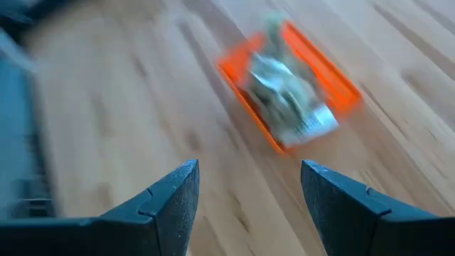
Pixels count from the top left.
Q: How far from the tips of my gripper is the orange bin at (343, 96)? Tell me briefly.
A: About 212 mm.
